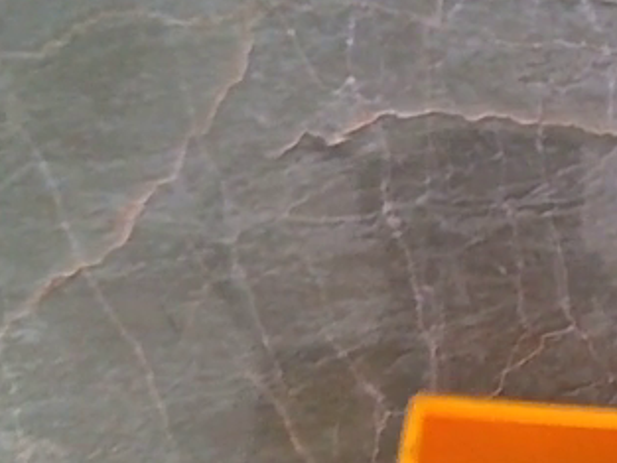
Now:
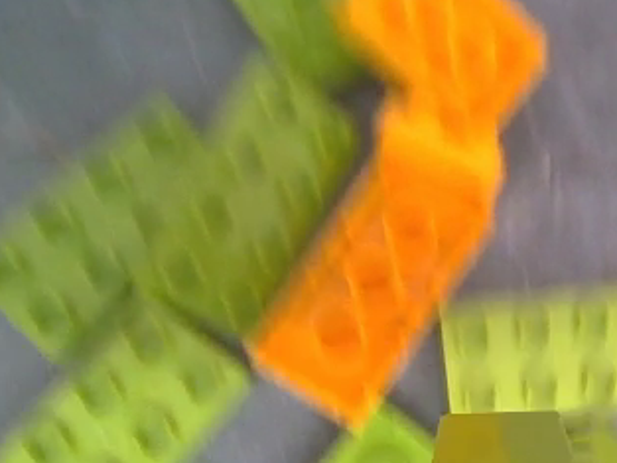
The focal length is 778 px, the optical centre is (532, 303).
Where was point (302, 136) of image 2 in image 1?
out of view
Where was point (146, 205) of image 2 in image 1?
out of view
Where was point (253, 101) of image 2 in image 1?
out of view
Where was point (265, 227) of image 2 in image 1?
out of view
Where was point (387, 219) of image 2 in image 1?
out of view
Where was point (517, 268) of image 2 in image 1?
out of view
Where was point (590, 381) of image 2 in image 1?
out of view
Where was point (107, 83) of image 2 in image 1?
out of view
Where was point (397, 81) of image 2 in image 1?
out of view
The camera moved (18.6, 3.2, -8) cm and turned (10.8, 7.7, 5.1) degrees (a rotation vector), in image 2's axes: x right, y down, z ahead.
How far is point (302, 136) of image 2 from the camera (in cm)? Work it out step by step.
In image 1: out of view, so can't triangulate
Estimated depth ≈ 19.8 cm
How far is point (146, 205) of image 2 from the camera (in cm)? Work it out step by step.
In image 1: out of view, so can't triangulate
Estimated depth ≈ 19.4 cm
